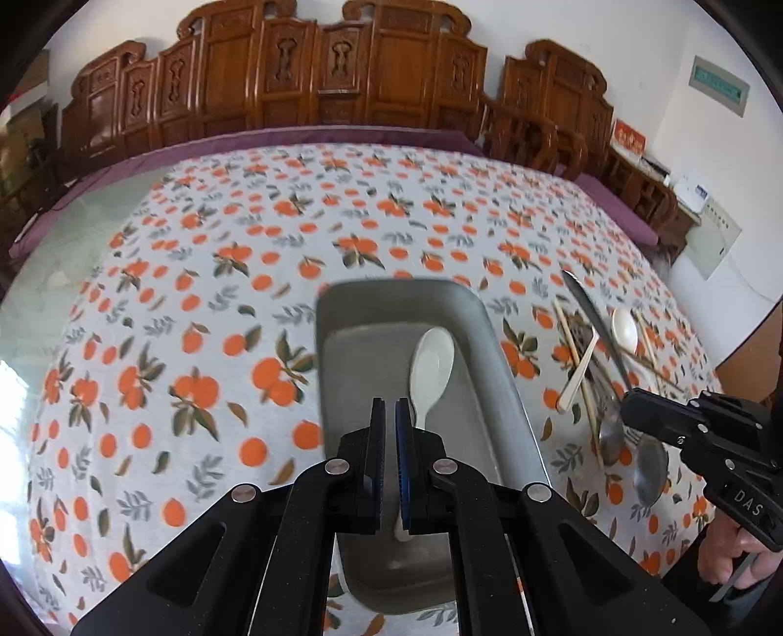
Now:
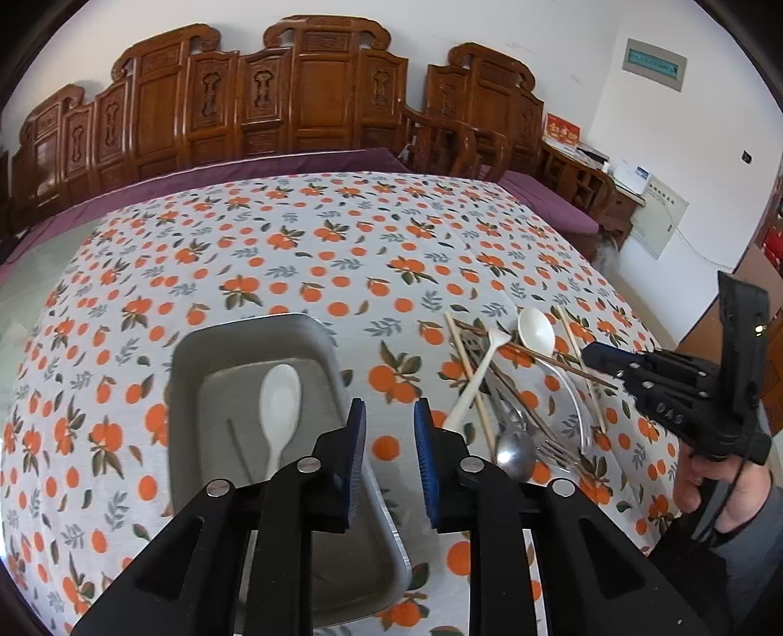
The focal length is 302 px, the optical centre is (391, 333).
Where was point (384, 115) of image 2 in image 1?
[462, 100]
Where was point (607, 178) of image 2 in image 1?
[669, 192]
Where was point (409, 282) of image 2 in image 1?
[519, 266]
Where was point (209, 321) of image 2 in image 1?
[327, 276]
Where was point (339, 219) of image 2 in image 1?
[444, 196]
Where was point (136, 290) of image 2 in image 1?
[229, 236]
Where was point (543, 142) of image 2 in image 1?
[611, 147]
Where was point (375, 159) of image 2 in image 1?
[452, 141]
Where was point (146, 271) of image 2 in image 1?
[239, 219]
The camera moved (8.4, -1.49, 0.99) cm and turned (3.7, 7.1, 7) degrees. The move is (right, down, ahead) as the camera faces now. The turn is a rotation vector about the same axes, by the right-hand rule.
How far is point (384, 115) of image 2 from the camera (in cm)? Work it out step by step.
In image 1: (462, 100)
Lens distortion: too large to triangulate
Depth: about 103.4 cm
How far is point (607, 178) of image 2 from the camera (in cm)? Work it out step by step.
In image 1: (669, 192)
Lens distortion: too large to triangulate
Depth: about 94.2 cm
